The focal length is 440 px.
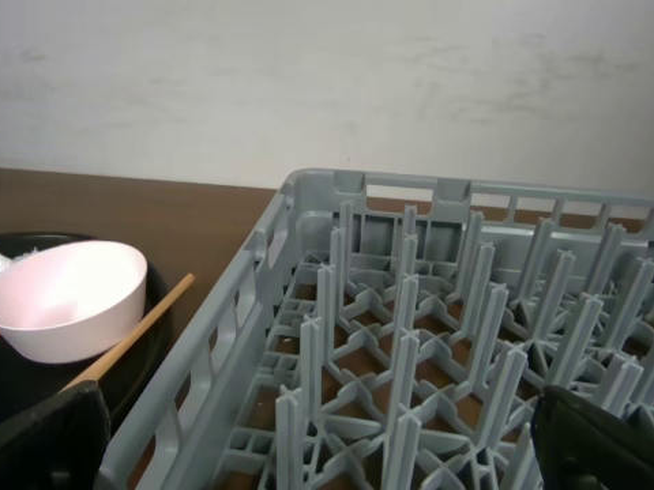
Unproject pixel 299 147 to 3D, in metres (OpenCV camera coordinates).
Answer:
(-0.040, -0.137, 0.621)

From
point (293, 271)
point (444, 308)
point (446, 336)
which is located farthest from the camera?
point (293, 271)

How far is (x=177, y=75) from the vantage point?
598mm

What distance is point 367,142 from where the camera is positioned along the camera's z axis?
606 mm

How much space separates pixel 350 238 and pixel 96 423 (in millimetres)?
348

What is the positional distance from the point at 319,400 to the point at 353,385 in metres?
0.032

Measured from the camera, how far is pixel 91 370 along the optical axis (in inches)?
11.94

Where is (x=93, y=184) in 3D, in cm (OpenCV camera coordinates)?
(-35.2, -9.1, 65.1)

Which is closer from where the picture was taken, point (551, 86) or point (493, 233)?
point (493, 233)

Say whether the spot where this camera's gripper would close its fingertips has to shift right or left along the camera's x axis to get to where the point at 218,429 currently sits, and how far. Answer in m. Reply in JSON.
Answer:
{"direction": "left", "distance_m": 0.057}

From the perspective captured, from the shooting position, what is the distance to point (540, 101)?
55.3cm

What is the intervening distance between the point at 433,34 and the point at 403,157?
0.155 meters

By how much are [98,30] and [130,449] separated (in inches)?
23.90

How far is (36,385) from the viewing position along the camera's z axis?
31.3 cm

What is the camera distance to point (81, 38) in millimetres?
593

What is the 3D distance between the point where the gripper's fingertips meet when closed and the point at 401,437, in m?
0.116

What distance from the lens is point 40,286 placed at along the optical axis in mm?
372

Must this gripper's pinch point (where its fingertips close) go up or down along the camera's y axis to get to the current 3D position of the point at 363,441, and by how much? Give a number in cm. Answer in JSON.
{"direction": "down", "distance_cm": 8.1}

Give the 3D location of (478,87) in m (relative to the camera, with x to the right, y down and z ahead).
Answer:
(0.190, -0.197, 0.556)

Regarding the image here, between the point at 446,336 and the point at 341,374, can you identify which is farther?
the point at 446,336

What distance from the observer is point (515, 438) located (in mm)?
274

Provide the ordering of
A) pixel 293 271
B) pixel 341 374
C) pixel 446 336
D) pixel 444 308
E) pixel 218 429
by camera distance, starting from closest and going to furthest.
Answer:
1. pixel 218 429
2. pixel 341 374
3. pixel 446 336
4. pixel 444 308
5. pixel 293 271

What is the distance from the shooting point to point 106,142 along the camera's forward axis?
65.7 centimetres

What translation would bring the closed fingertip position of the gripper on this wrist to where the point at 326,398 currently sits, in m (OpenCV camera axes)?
(0.002, 0.069, 0.205)

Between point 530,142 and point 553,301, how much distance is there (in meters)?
0.308

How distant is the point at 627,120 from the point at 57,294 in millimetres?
660

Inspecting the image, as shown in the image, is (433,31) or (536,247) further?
(433,31)
